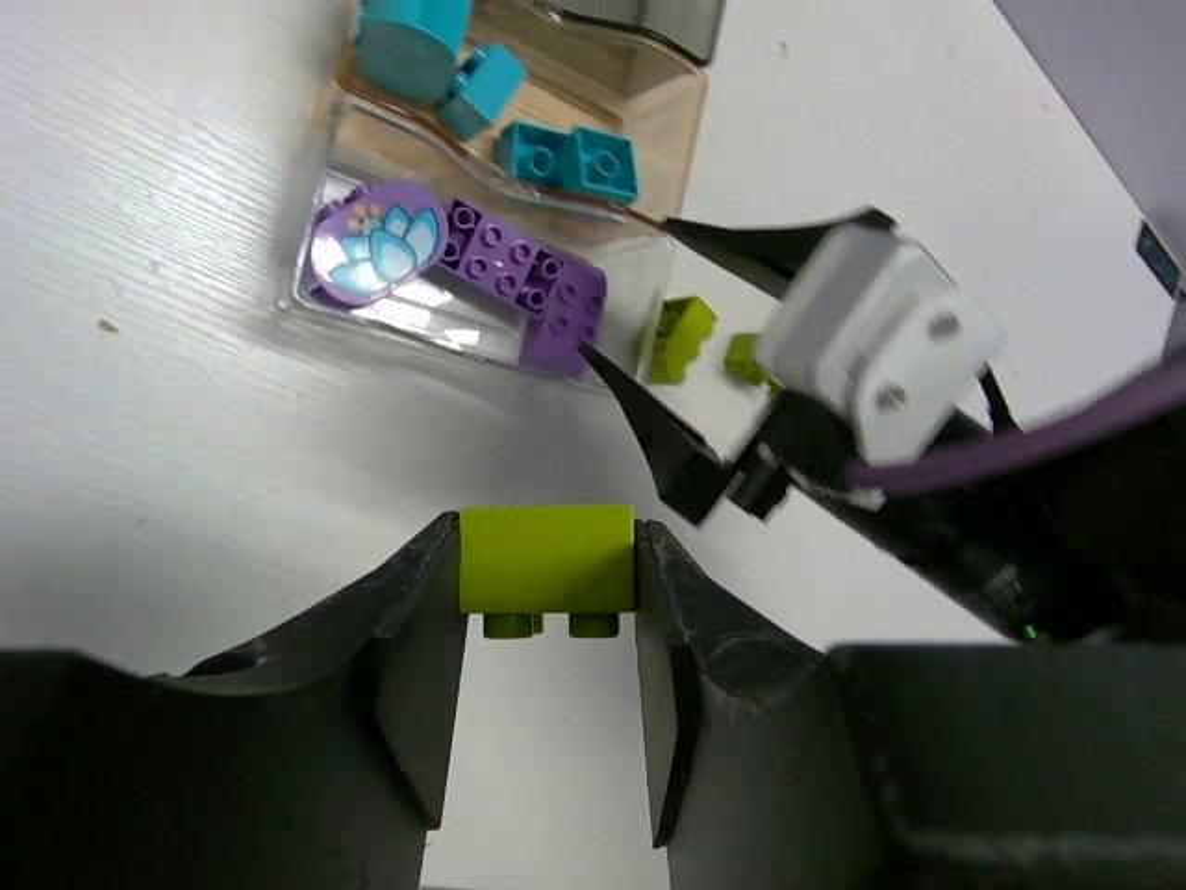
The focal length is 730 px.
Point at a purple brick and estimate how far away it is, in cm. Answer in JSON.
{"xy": [488, 254], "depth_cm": 33.8}
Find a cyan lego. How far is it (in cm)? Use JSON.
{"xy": [410, 41], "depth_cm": 28.3}
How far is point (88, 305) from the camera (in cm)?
28.3
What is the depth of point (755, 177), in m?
0.449
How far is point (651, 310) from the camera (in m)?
0.415
